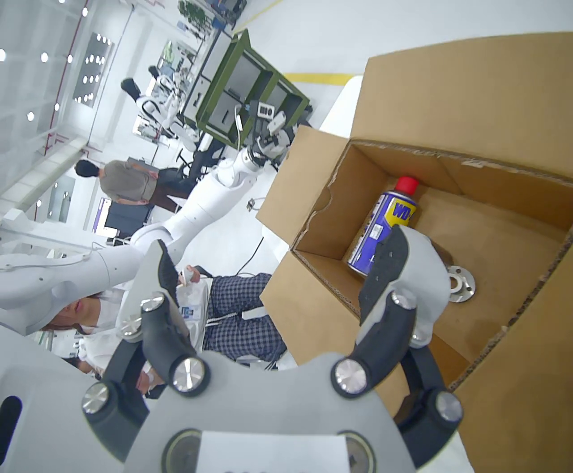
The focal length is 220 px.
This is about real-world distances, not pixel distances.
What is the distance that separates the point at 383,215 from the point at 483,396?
0.929 ft

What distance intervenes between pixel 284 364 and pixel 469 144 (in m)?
0.978

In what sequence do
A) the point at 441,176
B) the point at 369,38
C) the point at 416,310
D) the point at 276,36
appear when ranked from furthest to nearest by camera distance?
the point at 276,36, the point at 369,38, the point at 441,176, the point at 416,310

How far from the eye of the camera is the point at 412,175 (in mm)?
376

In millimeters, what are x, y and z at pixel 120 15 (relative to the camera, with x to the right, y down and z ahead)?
(-3460, -4713, 4261)

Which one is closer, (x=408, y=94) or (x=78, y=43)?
(x=408, y=94)

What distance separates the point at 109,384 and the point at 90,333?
106.9cm

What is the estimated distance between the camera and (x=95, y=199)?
4.744m

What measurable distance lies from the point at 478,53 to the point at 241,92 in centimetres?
180.0

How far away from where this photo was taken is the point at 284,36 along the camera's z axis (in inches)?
106.75

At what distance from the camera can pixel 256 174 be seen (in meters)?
0.576

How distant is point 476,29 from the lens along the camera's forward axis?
0.948m

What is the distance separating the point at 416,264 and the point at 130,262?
54.8 cm

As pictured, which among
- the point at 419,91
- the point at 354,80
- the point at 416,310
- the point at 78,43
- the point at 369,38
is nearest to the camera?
the point at 416,310

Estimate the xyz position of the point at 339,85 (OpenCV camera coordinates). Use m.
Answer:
(0.502, -1.137, 1.652)

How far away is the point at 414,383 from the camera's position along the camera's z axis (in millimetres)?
68

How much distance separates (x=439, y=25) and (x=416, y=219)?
1.576 m

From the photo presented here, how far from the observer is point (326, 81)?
179.3cm

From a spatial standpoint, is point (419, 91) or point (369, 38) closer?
point (419, 91)

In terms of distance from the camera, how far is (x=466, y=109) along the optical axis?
208mm

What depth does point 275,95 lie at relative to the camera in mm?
1694

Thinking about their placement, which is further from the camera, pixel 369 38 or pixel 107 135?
pixel 107 135

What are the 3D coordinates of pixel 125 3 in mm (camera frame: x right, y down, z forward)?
(-3326, -4958, 4182)
